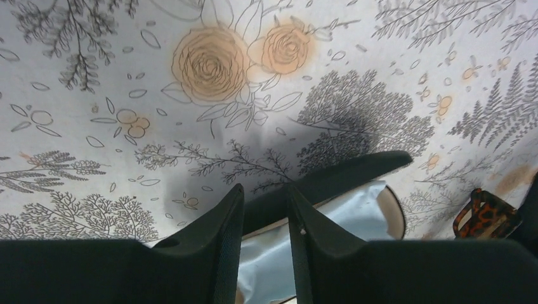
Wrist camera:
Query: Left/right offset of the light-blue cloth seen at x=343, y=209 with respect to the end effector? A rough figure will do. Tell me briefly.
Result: Approximately 5 cm to the right.
